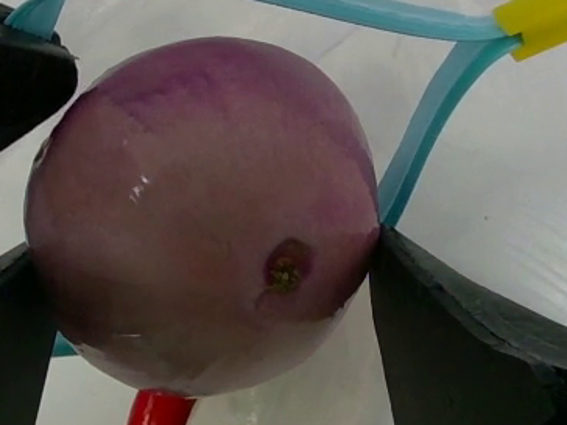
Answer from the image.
What is the distance between the camera and the spot at (150, 150)? Roughly is fine. Write numbers in words.
Ten centimetres.
What is the distance between the camera and the spot at (84, 75)? Roughly is fine. Write numbers in words.
Thirty centimetres.
What is the distance between the camera and the spot at (22, 265)? Roughly is fine. Write numbers in words.
Twelve centimetres.
